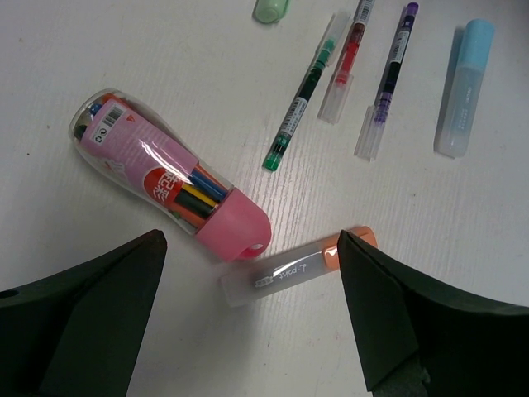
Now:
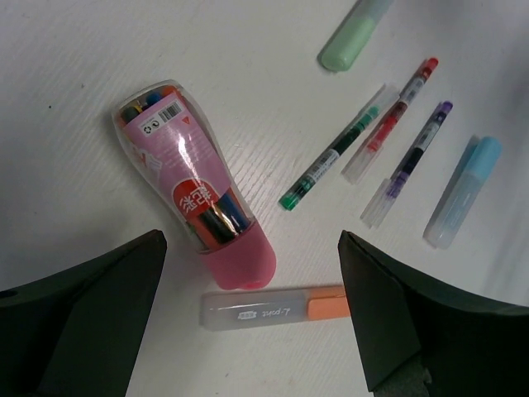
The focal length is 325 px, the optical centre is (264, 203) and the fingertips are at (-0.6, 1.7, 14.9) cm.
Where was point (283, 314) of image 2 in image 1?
[301, 271]
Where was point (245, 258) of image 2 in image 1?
[234, 226]
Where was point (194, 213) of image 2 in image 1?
[170, 199]
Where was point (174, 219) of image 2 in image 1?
[160, 212]
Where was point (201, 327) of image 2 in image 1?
[224, 304]
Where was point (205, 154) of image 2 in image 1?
[160, 142]
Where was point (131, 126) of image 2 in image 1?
[85, 141]
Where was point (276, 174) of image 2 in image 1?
[251, 142]
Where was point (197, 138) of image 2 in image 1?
[147, 131]
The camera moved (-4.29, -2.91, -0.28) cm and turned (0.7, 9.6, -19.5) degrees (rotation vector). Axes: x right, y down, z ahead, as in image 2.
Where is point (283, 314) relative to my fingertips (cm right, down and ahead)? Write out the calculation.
Match in image 1: (301, 271)
Lens distortion: small
Corrected for the turn = (301, 271) rotated by (-0.7, -9.6, 19.5) degrees = (222, 274)
Shift in x = 222 − 283 = -61 px
Pixels from centre = 222 − 264 = -42 px
Depth = (focal length × move right − pixels from centre × move ahead) ÷ shift = (325 × (-4.29) − (-42) × (-0.28)) ÷ (-61) = (-1394.25 − 11.76) ÷ (-61) = -1406.01 ÷ (-61) = 23.0 cm
Right of the camera = (x − centre x) × depth ÷ focal length = (283 − 264) × 23.0 ÷ 325 = 1.3 cm
Down from the camera = (y − centre y) × depth ÷ focal length = (314 − 203) × 23.0 ÷ 325 = 7.9 cm
Offset = (right, down, depth) − fingertips = (1.3, 7.9, 23.0) − (-0.6, 1.7, 14.9) = (1.9, 6.2, 8.1) cm
If I closed now, would that point be between the fingertips? no
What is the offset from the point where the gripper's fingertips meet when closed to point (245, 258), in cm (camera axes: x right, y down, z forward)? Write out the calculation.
Match in image 1: (234, 226)
Lens distortion: small
Corrected for the turn = (234, 226) rotated by (-0.7, -9.6, 19.5) degrees = (172, 210)
Shift in x = 172 − 245 = -73 px
Pixels from centre = 172 − 264 = -92 px
Depth = (focal length × move right − pixels from centre × move ahead) ÷ shift = (325 × (-4.29) − (-92) × (-0.28)) ÷ (-73) = (-1394.25 − 25.76) ÷ (-73) = -1420.01 ÷ (-73) = 19.5 cm
Right of the camera = (x − centre x) × depth ÷ focal length = (245 − 264) × 19.5 ÷ 325 = -1.1 cm
Down from the camera = (y − centre y) × depth ÷ focal length = (258 − 203) × 19.5 ÷ 325 = 3.3 cm
Offset = (right, down, depth) − fingertips = (-1.1, 3.3, 19.5) − (-0.6, 1.7, 14.9) = (-0.5, 1.6, 4.6) cm
If I closed now, would that point be between the fingertips? no
